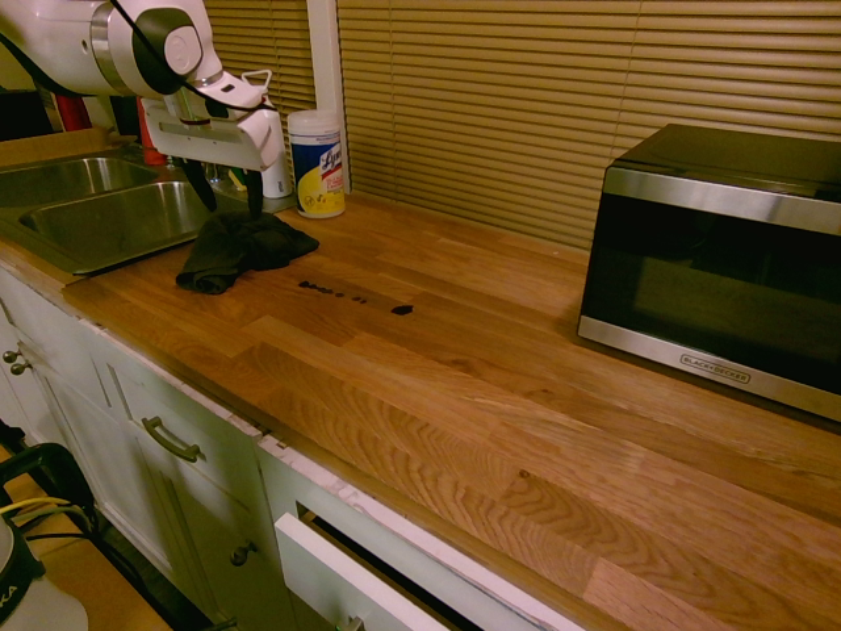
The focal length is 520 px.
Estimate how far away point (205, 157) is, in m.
0.749
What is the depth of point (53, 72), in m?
0.566
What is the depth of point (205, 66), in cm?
65.4
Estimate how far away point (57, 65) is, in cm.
55.8
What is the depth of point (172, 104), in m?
0.673
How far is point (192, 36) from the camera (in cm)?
59.1
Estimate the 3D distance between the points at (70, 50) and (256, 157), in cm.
22.8
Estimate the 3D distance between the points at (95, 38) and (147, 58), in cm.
5.4
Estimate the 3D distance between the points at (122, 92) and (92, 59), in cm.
4.3
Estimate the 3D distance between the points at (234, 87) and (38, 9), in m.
0.209
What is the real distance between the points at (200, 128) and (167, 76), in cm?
15.3
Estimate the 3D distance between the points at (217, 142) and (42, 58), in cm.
21.0
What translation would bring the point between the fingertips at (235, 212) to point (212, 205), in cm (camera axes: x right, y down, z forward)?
-4.0, -1.1, 0.5
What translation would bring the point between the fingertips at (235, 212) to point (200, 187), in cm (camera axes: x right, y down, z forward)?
-4.6, -3.4, -2.5
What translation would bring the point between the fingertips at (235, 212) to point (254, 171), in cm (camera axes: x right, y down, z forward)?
5.5, -4.3, -8.0
